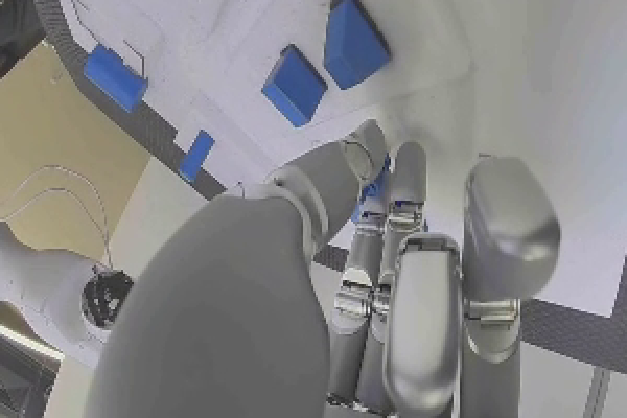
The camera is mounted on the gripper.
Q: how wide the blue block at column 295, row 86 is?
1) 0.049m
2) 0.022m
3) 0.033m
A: 2
